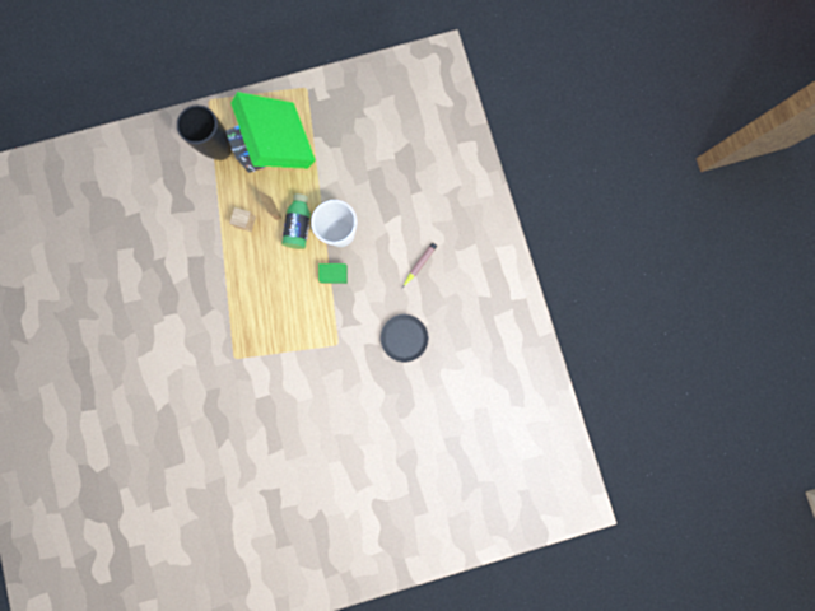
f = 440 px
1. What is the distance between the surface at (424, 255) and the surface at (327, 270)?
Roughly 20.0 centimetres.
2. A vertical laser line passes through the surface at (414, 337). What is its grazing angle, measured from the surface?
Roughly 90 deg.
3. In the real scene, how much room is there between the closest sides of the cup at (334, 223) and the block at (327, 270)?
Roughly 3.6 centimetres.
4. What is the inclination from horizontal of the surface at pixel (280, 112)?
Roughly 45 deg.
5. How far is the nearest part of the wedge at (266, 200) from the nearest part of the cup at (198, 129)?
Roughly 11.1 centimetres.
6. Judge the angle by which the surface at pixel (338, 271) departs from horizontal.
Roughly 0 deg.
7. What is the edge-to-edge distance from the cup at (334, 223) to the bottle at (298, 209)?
Roughly 2.7 centimetres.
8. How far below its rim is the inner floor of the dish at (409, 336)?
Roughly 1.1 centimetres.
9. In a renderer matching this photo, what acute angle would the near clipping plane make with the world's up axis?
Roughly 84 deg.
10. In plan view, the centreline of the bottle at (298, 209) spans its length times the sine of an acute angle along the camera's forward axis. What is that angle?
Roughly 83 deg.
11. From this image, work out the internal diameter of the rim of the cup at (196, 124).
Roughly 7.1 centimetres.
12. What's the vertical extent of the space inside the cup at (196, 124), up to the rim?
Roughly 10.0 centimetres.
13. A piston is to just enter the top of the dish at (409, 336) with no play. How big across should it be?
Roughly 9.6 centimetres.
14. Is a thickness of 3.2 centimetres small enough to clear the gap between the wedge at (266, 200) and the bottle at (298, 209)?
Nope.
